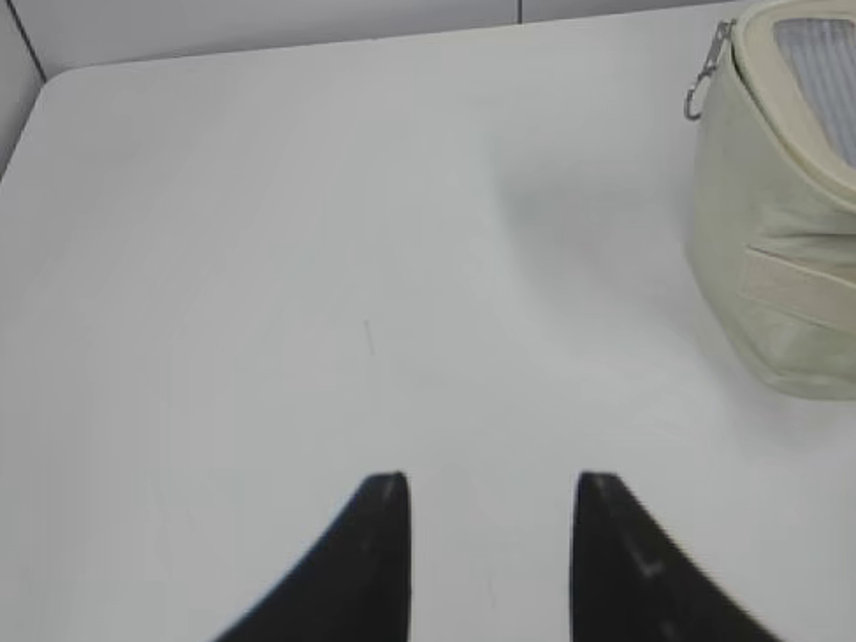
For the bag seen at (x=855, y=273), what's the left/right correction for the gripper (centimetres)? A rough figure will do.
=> 16 centimeters to the right or so.
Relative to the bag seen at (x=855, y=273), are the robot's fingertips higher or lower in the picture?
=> The robot's fingertips are lower in the picture.
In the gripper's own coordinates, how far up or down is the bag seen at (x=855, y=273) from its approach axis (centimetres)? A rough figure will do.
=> Go 4 centimeters down.
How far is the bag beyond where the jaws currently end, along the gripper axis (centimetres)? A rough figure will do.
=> Approx. 25 centimeters.
